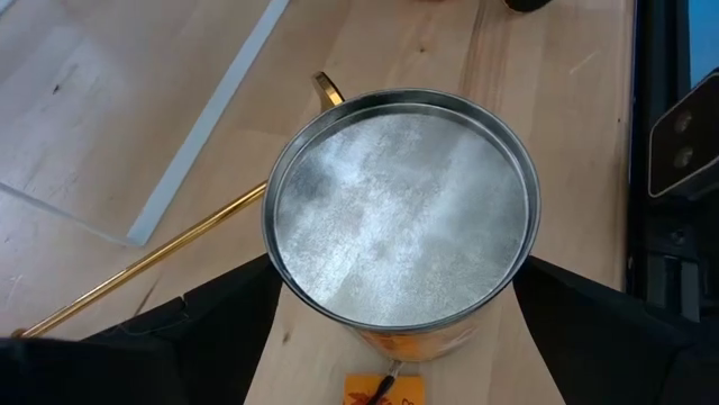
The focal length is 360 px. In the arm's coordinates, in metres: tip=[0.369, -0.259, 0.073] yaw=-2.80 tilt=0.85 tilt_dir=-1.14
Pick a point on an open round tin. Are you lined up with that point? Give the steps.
Open round tin: pixel (401, 214)
Spot straight below the gripper: (396, 269)
Offset right in the image ~ 0.002 m
Offset up in the image ~ 0.009 m
Image right, in the arm's axes = (cos(yaw), sin(yaw)) = (cos(-2.80), sin(-2.80)) = (-0.942, -0.335)
Image up, in the arm's axes = (-sin(yaw), cos(yaw)) = (0.335, -0.942)
Move = offset right * image right + offset up * image up = 0.002 * (-0.942, -0.335) + 0.009 * (0.335, -0.942) = (0.001, -0.009) m
New position = tip + move = (0.369, -0.259) + (0.001, -0.009) = (0.370, -0.268) m
Length of the move = sqrt(0.001**2 + (-0.009)**2) = 0.009 m
Lined up (within 0.02 m)? 0.009 < 0.02, so yes
